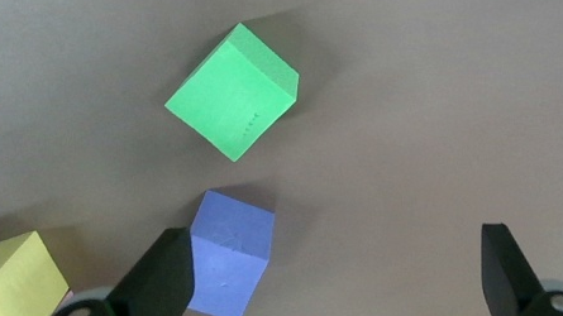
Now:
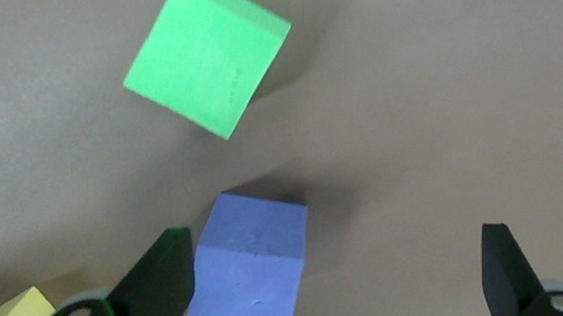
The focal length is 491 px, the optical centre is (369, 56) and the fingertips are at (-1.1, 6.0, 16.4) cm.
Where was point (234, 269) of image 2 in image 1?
[213, 258]
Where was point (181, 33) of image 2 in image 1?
[220, 77]
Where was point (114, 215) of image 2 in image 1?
[117, 189]
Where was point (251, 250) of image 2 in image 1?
[230, 245]
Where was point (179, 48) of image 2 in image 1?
[214, 88]
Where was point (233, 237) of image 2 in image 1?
[216, 231]
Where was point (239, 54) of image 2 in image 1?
[260, 103]
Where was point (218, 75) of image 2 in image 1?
[239, 114]
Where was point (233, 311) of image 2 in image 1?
[204, 288]
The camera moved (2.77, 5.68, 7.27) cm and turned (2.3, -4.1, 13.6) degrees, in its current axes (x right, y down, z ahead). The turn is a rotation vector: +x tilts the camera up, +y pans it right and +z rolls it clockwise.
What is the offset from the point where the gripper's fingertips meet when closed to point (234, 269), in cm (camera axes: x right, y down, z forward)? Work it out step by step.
Same point in image 1: (213, 258)
Lens distortion: small
With the camera's turn undone = (213, 258) rotated by (-2.3, 4.1, -13.6) degrees = (302, 305)
Shift in x = 302 − 234 = 68 px
Pixels from centre = 302 − 369 = -67 px
Depth = (focal length × move right − pixels from centre × move ahead) ÷ shift = (491 × 2.77 − (-67) × 7.27) ÷ 68 = (1360.07 − (-487.09)) ÷ 68 = 1847.16 ÷ 68 = 27.2 cm
Right of the camera = (x − centre x) × depth ÷ focal length = (234 − 369) × 27.2 ÷ 491 = -7.5 cm
Down from the camera = (y − centre y) × depth ÷ focal length = (269 − 56) × 27.2 ÷ 491 = 11.8 cm
Offset = (right, down, depth) − fingertips = (-7.5, 11.8, 27.2) − (-1.1, 6.0, 16.4) = (-6.4, 5.8, 10.8) cm
Between the fingers? no
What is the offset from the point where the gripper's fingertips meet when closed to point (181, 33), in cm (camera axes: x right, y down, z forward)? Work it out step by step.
Same point in image 1: (220, 77)
Lens distortion: small
With the camera's turn undone = (220, 77) rotated by (-2.3, 4.1, -13.6) degrees = (268, 126)
Shift in y = 126 − 33 = 93 px
Pixels from centre = 126 − 56 = 70 px
Depth = (focal length × move down − pixels from centre × move ahead) ÷ shift = (491 × 5.68 − 70 × 7.27) ÷ 93 = (2788.88 − 508.9) ÷ 93 = 2279.98 ÷ 93 = 24.5 cm
Right of the camera = (x − centre x) × depth ÷ focal length = (181 − 369) × 24.5 ÷ 491 = -9.4 cm
Down from the camera = (y − centre y) × depth ÷ focal length = (33 − 56) × 24.5 ÷ 491 = -1.1 cm
Offset = (right, down, depth) − fingertips = (-9.4, -1.1, 24.5) − (-1.1, 6.0, 16.4) = (-8.3, -7.1, 8.1) cm
Between the fingers? no
